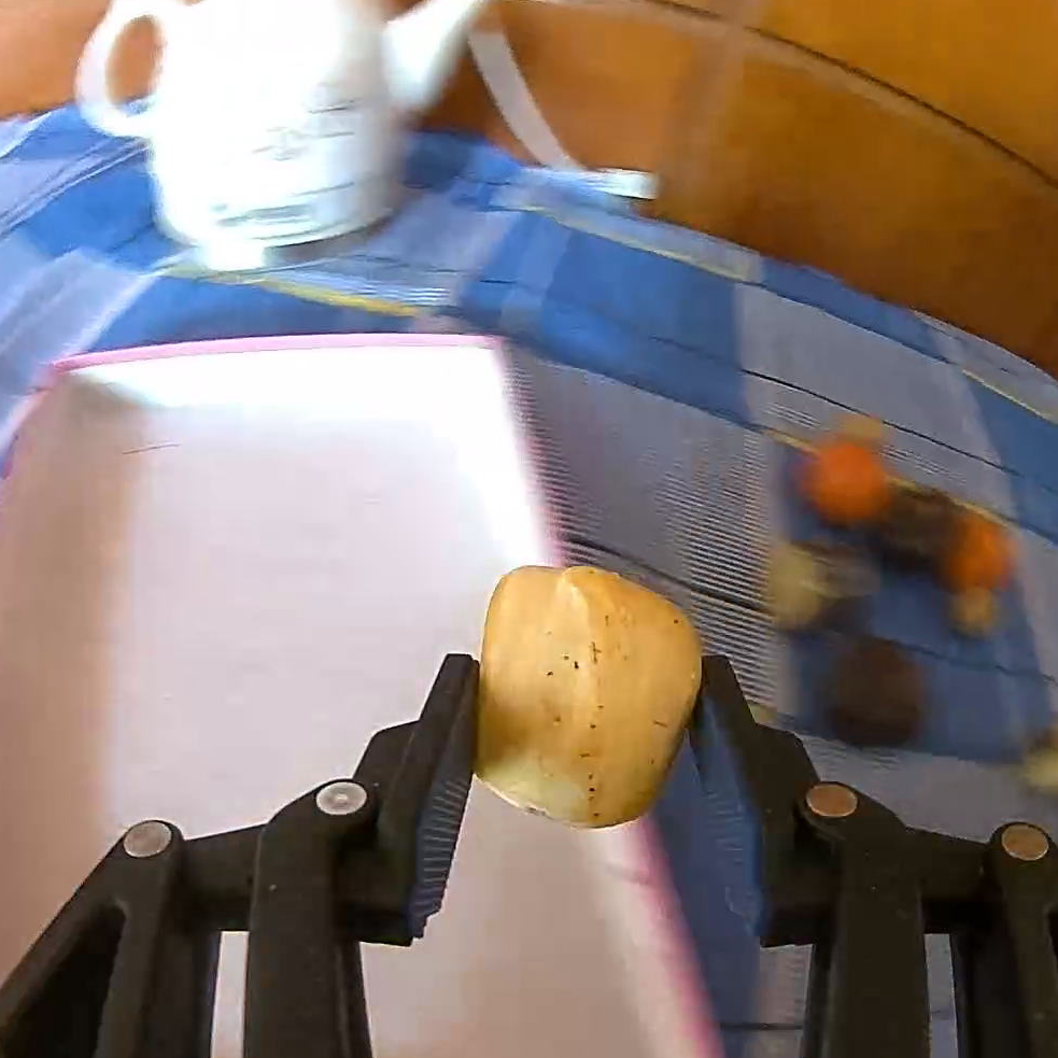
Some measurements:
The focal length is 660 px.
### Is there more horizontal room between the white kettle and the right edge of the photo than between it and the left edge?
Yes

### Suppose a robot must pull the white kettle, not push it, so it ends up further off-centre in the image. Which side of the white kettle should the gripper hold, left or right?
Left

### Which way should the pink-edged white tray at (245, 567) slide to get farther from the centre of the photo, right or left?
Left

